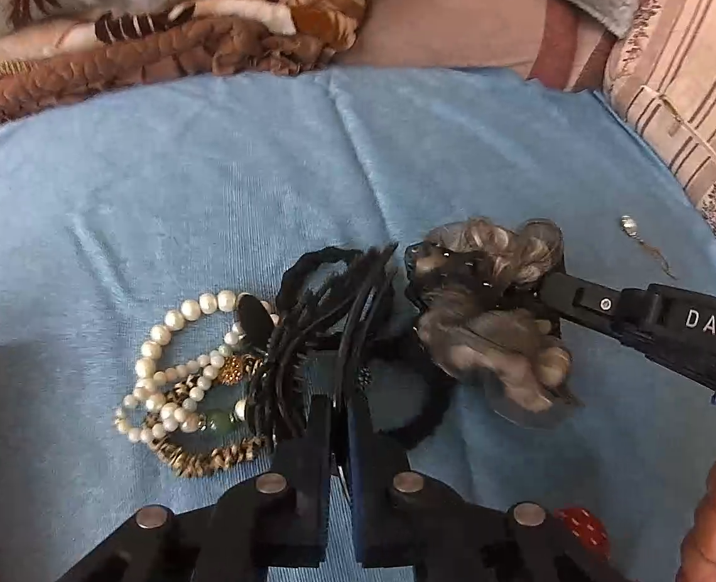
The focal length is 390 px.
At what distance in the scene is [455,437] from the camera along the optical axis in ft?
0.558

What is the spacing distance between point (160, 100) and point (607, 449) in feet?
1.328

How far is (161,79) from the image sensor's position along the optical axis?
277 mm

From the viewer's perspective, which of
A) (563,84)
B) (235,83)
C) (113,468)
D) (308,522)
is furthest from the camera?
(563,84)

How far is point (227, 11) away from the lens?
0.256 meters

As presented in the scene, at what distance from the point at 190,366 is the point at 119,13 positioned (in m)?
0.294

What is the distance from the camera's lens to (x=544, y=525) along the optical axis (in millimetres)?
59

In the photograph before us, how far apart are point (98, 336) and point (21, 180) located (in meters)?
0.159

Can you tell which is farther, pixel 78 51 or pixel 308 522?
pixel 78 51

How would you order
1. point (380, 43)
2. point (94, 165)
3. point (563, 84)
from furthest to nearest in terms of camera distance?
point (563, 84), point (380, 43), point (94, 165)

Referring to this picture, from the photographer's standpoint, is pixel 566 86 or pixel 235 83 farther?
pixel 566 86

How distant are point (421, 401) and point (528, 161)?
0.788 ft

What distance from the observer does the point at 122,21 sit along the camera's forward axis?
21.6cm

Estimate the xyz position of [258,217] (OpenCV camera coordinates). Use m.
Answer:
(-0.056, -0.042, 0.211)

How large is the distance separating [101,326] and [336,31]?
0.320 metres

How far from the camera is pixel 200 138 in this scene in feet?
0.783

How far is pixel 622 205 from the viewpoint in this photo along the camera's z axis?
0.309 m

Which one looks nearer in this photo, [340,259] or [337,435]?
[337,435]

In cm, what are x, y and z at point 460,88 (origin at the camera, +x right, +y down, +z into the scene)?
(10.9, -21.3, 35.6)

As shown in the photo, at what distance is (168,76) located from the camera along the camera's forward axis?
0.916 feet

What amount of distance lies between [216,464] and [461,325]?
113 millimetres

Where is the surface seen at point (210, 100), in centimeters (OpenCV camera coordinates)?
(-11.6, -15.4, 26.7)

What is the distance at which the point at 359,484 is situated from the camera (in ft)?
0.252
